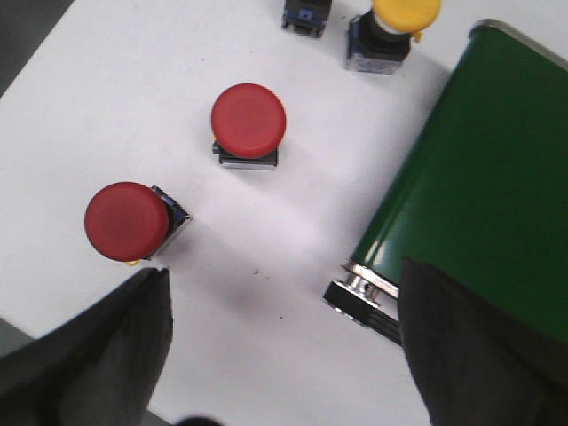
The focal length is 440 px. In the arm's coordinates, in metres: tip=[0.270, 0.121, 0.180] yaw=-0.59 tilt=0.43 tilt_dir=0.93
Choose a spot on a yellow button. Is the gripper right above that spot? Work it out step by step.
Yellow button: at (403, 15)
Going straight down, the gripper lands at: (269, 264)
Gap right in the picture ~ 0.064 m
Gap up in the picture ~ 0.139 m
Picture right, in the arm's axes = (cos(yaw), sin(yaw)) = (cos(-0.59), sin(-0.59)) = (0.831, -0.556)
Picture up, in the arm's axes = (-sin(yaw), cos(yaw)) = (0.556, 0.831)
Move = gap right * picture right + gap up * picture up = 0.064 * (0.831, -0.556) + 0.139 * (0.556, 0.831) = (0.130, 0.080) m
Goal = tip + move = (0.270, 0.121) + (0.130, 0.080) = (0.400, 0.201) m
Distance to move = sqrt(0.130**2 + 0.080**2) = 0.153 m
Lined up (within 0.02 m)? 0.153 >= 0.02, so no
